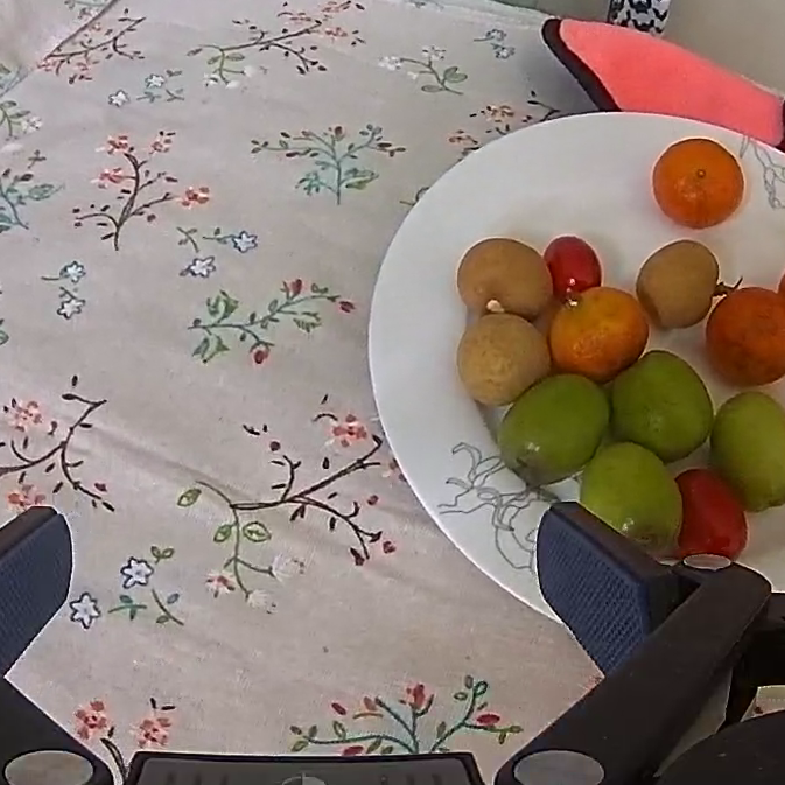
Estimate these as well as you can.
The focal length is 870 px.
Turn this picture through a half turn: is the white plate at (535, 184) then on the right or left of it?
A: left B: right
Answer:
A
If a bug swapped left and right in a detector, which object would it wrongly call the left one, the green fruit at (658, 400) or the brown fruit at (503, 274)?
A: the brown fruit B: the green fruit
Answer:
B
If the camera were level and pointing due south, would the green fruit at (658, 400) be toward the east or west?
A: east B: west
Answer:
B
